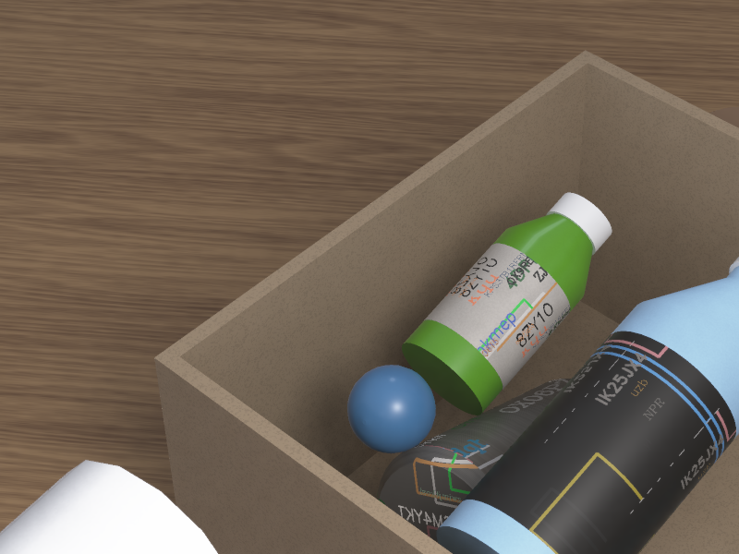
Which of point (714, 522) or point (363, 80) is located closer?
point (714, 522)

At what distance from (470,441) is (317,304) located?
10.3 cm

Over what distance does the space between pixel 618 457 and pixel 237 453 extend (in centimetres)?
16.5

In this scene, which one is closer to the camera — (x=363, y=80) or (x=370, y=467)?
(x=370, y=467)

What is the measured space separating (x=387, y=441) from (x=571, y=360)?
0.237m

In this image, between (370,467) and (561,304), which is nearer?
(561,304)

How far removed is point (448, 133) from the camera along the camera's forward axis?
3.829ft

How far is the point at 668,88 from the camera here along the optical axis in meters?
1.196

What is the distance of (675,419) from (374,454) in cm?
26.1

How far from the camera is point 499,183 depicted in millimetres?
929

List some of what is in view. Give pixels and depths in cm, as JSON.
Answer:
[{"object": "ball", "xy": [391, 409], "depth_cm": 79.8}]

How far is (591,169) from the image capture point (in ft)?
3.216

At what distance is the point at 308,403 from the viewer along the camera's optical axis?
35.12 inches

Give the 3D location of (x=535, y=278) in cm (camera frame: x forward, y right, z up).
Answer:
(84.3, 7.7, -0.1)

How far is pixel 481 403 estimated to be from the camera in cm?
83.6

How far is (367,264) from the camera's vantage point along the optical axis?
2.856ft

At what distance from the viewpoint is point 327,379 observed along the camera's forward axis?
89.4 centimetres

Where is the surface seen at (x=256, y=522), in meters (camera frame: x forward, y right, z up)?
(0.806, -0.050, -0.109)
